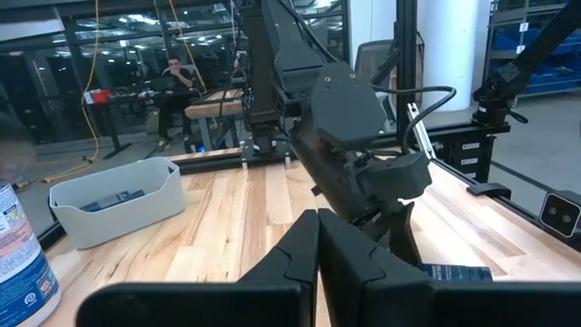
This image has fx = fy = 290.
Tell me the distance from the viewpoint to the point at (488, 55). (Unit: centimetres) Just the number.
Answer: 371.4
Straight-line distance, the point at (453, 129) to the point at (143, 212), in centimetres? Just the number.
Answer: 76.5
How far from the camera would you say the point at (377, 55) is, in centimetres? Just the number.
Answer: 241.0
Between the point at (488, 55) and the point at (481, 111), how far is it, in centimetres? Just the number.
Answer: 375.2
